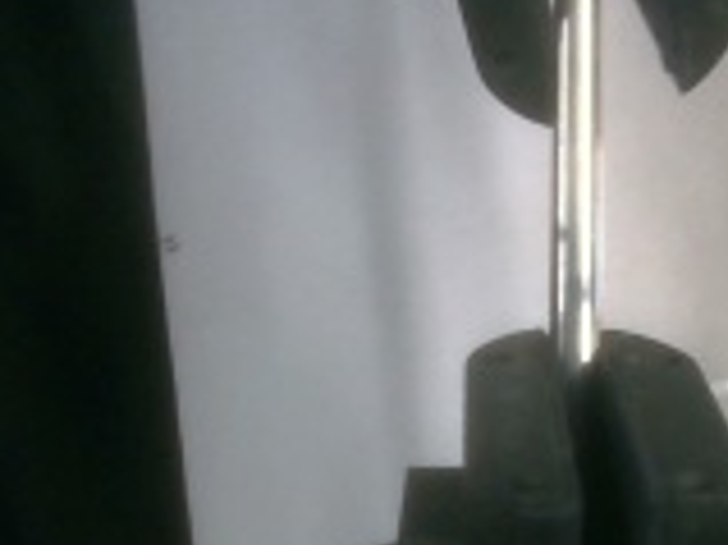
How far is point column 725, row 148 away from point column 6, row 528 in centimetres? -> 18.1
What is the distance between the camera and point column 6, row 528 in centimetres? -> 23.9
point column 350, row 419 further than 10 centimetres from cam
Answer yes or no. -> yes
